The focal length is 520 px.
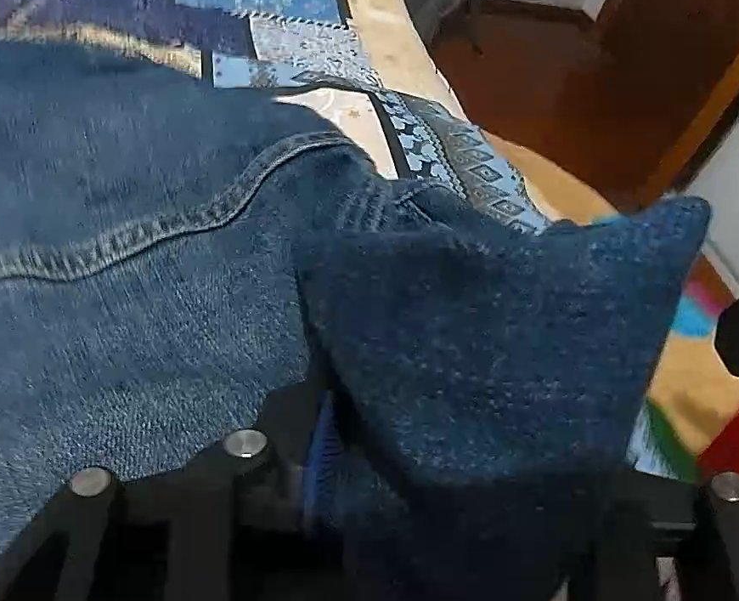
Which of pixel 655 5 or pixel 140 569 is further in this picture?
pixel 655 5

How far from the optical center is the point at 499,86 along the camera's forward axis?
4.650 feet

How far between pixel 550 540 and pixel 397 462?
30 mm

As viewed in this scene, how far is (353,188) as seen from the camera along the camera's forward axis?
16.4 centimetres

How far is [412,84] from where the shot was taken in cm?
49.6

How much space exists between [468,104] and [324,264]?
1.32 m

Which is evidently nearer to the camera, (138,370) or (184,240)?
(138,370)

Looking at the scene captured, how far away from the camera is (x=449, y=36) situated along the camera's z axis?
1.45m

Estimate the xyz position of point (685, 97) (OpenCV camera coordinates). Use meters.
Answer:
(1.143, -0.701, 1.530)

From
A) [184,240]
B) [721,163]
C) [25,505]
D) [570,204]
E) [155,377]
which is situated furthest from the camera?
[721,163]

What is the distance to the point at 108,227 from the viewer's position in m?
0.14

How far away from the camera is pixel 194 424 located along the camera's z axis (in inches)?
4.69

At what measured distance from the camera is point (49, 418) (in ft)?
0.36

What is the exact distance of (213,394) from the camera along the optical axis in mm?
125

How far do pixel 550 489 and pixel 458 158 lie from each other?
231 mm

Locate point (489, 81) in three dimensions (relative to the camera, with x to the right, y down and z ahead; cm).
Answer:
(35.3, -64.3, 141.8)

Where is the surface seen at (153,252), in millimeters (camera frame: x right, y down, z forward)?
(-64, -12, 144)

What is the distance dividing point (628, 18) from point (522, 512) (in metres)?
2.19

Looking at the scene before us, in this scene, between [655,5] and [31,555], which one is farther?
[655,5]

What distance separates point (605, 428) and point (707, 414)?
0.21 m

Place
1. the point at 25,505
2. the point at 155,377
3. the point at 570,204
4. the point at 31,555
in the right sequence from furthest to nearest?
the point at 570,204, the point at 155,377, the point at 25,505, the point at 31,555

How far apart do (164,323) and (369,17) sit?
0.55 metres

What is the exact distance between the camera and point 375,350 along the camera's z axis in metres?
0.10
